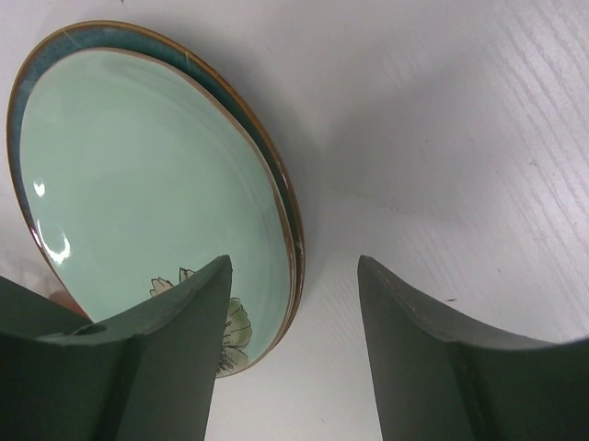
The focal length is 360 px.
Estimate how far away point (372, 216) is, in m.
0.181
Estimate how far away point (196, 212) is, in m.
0.204
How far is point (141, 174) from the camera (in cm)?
21.0
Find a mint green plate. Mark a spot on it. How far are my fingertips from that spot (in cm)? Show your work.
Where the fingertips would meet: pixel (292, 267), depth ≈ 14.9 cm
Mint green plate: pixel (139, 184), depth ≈ 21.3 cm
Forward = object depth - fingertip depth = 21.3 - 14.9 = 6.4 cm
Right of the fingertips ≈ -9.2 cm
Down from the fingertips ≈ -4.2 cm
Total distance = sqrt(forward^2 + right^2 + down^2) = sqrt(6.4^2 + (-9.2)^2 + (-4.2)^2) = 12.0 cm
